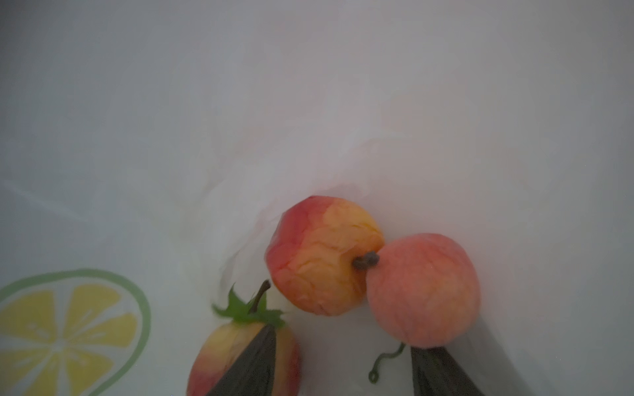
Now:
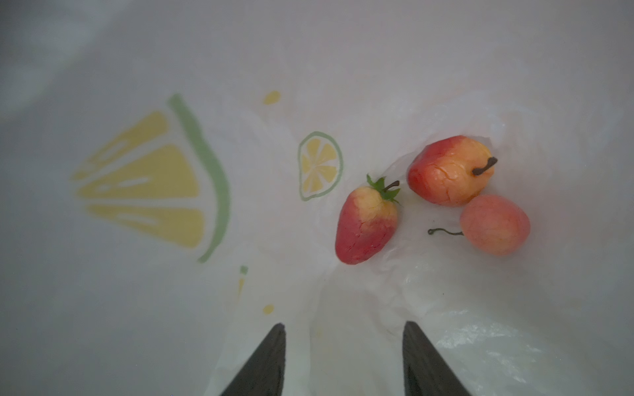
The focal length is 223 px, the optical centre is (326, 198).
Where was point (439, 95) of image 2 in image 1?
[326, 132]
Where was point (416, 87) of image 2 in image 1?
[297, 129]
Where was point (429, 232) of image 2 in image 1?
[381, 365]
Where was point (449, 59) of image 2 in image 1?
[325, 85]
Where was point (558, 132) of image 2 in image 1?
[504, 146]
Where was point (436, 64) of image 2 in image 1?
[312, 95]
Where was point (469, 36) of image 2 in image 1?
[339, 52]
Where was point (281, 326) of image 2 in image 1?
moved
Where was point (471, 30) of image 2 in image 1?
[339, 45]
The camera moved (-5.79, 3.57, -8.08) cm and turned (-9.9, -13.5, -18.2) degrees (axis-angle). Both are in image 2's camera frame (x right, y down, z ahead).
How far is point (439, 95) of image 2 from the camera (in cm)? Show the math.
Match in image 1: (326, 132)
Lens distortion: small
Without the rotation = (326, 132) rotated by (9.9, 13.5, 18.2) degrees = (411, 97)
Parallax in x = 411 - 439 = -28 px
Pixels from centre = 411 - 326 = 85 px
Depth = (focal length * move right - pixels from centre * move ahead) / parallax = (223 * (-5.79) - 85 * (-8.08)) / (-28) = (-1291.17 - (-686.8)) / (-28) = -604.37 / (-28) = 21.6 cm
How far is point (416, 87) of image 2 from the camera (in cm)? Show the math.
Match in image 1: (297, 129)
Lens distortion: small, but non-square pixels can throw off triangulation
Estimated depth ≈ 23.4 cm
